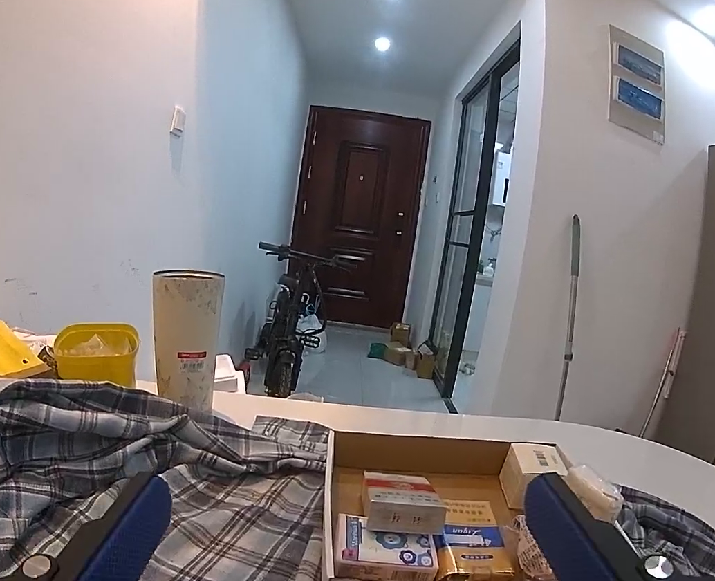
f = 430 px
I want to know how far the point at (544, 23) is from the camera.
A. 1410 millimeters B. 2825 millimeters
A
Give me the direct distance from the point at (313, 512) to the tall cream tumbler at (188, 335).
A. 123 millimeters B. 224 millimeters C. 68 millimeters
B
distance from camera to the shirt at (210, 541)?
A. 429 millimeters B. 1194 millimeters C. 257 millimeters D. 716 millimeters
C
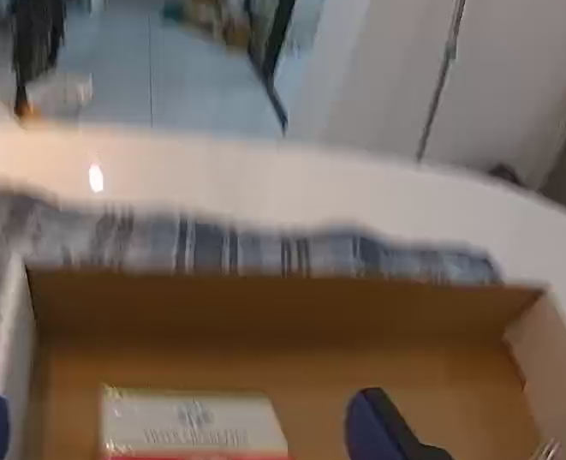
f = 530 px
I want to know how far the open cardboard box at (265, 310) is from the camera.
A. 396 millimeters B. 195 millimeters
B
Give me the direct distance from the point at (352, 135) to the open cardboard box at (265, 310).
A. 1378 millimeters B. 649 millimeters
A
distance from camera to the point at (241, 194)?
A. 463 millimeters B. 319 millimeters C. 220 millimeters D. 152 millimeters
B
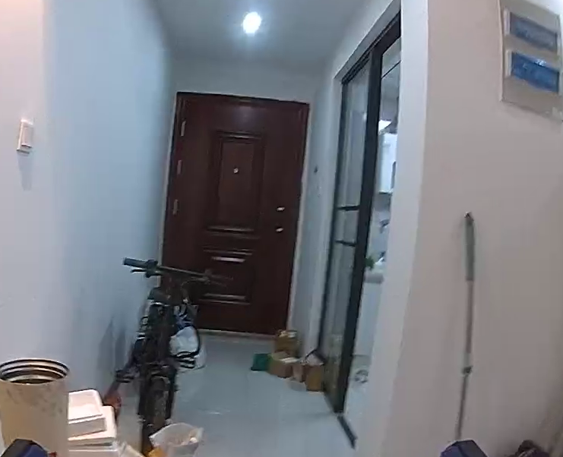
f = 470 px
I want to know how far the point at (112, 276) is from the camera.
A. 1326 millimeters B. 4445 millimeters C. 2428 millimeters
C
Give me the direct distance from the point at (112, 276) to the point at (406, 245).
A. 1596 millimeters B. 10376 millimeters C. 5559 millimeters D. 2979 millimeters
A
distance from camera to the point at (343, 134)?
A. 13981 millimeters B. 3228 millimeters C. 6718 millimeters D. 29097 millimeters
B
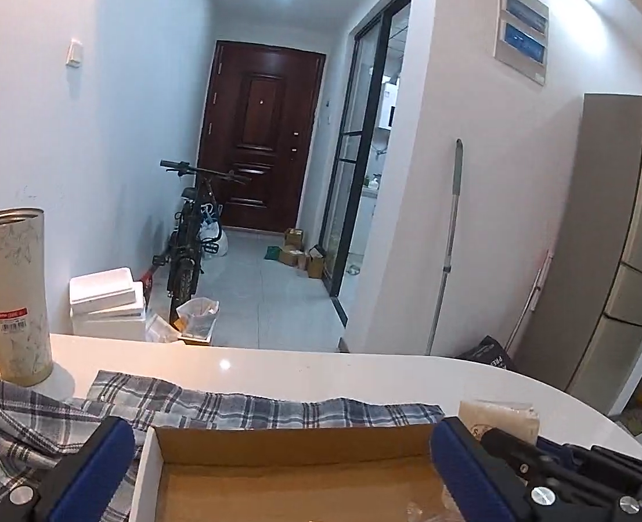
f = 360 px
I want to know how far the tall cream tumbler at (10, 296) is from the camera.
A. 220 millimeters B. 501 millimeters C. 146 millimeters D. 332 millimeters
A
Give me the direct distance from the white table at (342, 371) to the point at (113, 266).
A. 1605 millimeters B. 820 millimeters C. 3142 millimeters
A
distance from camera to the white table at (342, 371)?
A. 411 millimeters B. 636 millimeters C. 982 millimeters
A
